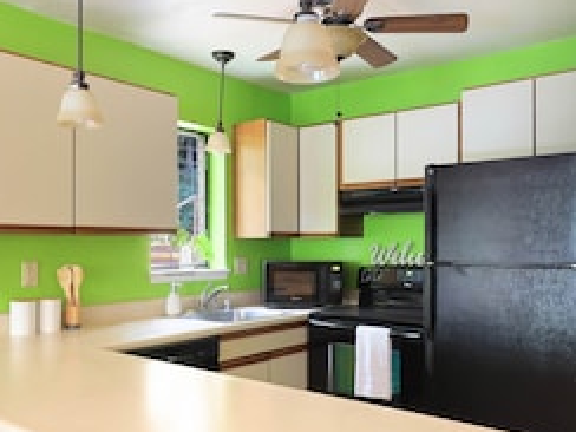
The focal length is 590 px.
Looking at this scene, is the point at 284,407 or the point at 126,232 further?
the point at 126,232

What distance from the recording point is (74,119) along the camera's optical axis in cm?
193

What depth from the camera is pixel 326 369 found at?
10.8 ft

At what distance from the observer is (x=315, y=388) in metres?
3.35

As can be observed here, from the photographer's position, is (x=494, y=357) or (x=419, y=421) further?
(x=494, y=357)

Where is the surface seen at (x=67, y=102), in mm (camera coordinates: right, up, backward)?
(-721, 361, -1936)

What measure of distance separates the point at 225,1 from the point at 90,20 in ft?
2.35

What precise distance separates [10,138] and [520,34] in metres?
2.56

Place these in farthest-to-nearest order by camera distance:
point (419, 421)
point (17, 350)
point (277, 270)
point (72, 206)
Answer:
point (277, 270)
point (72, 206)
point (17, 350)
point (419, 421)

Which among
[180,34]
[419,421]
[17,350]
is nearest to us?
[419,421]

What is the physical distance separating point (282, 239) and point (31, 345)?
2159 mm

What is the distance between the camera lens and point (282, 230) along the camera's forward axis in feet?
12.5

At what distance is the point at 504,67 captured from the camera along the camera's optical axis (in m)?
3.50

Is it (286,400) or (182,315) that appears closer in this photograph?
(286,400)

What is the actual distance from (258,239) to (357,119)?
1.04 metres

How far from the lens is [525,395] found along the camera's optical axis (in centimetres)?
241

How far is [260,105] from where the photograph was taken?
417 cm

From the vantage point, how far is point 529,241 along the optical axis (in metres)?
2.42

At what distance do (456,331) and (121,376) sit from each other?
1.57m

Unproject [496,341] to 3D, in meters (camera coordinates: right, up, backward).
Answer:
(0.90, -0.55, -2.50)

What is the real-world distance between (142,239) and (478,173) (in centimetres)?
184

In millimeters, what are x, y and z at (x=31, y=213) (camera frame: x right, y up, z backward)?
(-1071, 0, -2445)

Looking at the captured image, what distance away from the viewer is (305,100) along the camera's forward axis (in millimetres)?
4334
